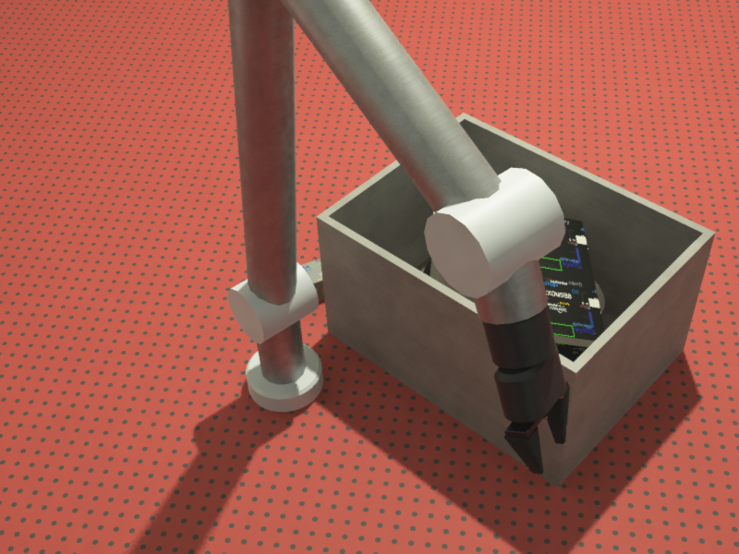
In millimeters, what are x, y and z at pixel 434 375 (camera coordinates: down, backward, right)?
(128, -1293, 85)

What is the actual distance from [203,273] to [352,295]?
312 mm

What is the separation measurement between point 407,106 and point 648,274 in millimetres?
652

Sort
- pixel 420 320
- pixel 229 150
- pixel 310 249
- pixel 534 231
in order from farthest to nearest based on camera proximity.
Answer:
pixel 229 150, pixel 310 249, pixel 420 320, pixel 534 231

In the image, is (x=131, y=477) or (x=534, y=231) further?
(x=131, y=477)

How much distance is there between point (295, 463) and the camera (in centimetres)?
127.5

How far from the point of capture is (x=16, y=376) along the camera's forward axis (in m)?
1.400

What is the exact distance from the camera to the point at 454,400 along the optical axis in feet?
4.237

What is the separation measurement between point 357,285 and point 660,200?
0.593m

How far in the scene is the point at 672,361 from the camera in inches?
53.95

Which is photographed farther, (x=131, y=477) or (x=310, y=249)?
(x=310, y=249)

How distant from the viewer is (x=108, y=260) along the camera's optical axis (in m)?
1.564

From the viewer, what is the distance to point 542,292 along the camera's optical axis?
82.6 cm

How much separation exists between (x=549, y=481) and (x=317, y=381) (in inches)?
12.93

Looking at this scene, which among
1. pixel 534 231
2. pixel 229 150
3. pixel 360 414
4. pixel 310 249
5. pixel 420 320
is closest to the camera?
pixel 534 231

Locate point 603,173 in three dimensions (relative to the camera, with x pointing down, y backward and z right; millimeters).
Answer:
(-174, -1671, 393)

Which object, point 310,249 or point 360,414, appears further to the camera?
point 310,249

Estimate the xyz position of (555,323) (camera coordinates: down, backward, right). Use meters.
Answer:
(0.057, -1.220, 0.228)

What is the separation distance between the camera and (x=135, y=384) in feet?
4.530

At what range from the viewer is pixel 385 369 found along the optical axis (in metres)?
1.377

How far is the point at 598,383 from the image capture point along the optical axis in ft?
3.801

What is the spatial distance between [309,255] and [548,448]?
0.528 metres

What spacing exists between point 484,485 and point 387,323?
24.0 centimetres
